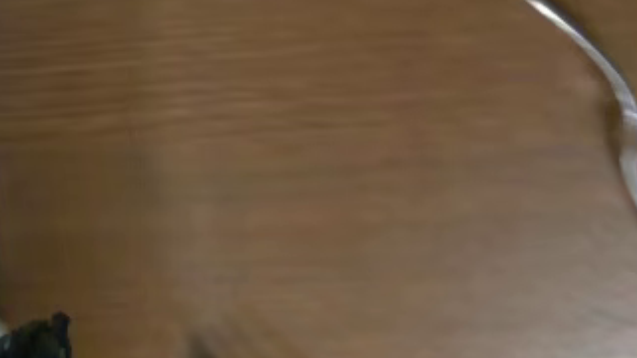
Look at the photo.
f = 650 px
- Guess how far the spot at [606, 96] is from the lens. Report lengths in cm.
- Approx. 23.0 centimeters
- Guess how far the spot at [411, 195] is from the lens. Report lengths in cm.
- Approx. 25.2 centimeters
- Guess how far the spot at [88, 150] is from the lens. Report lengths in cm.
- Approx. 27.2 centimeters
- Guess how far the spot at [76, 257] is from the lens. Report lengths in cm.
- Approx. 28.3 centimeters
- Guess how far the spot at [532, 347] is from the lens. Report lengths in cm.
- Approx. 25.5 centimeters
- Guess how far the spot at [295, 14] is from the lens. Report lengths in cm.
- Approx. 24.6 centimeters
